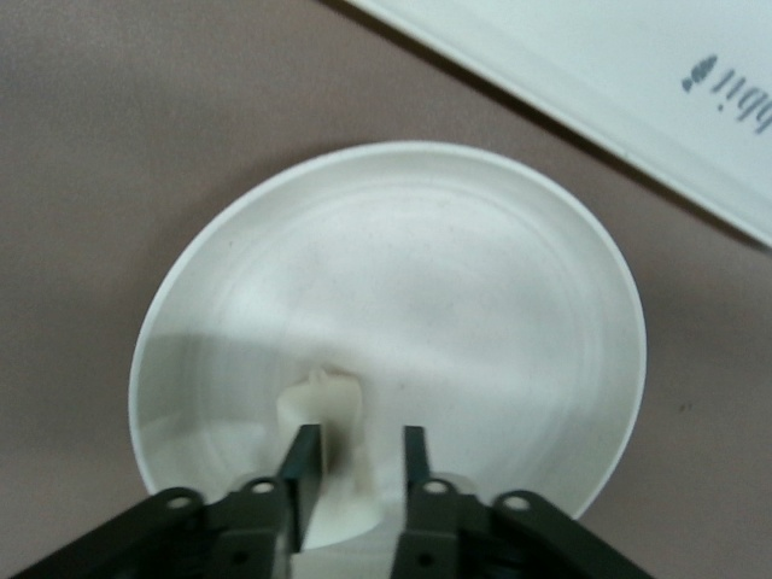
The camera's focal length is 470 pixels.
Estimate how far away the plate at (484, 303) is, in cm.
16.6
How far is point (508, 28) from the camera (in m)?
0.16
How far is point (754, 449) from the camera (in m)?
0.24
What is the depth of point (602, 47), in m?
0.17
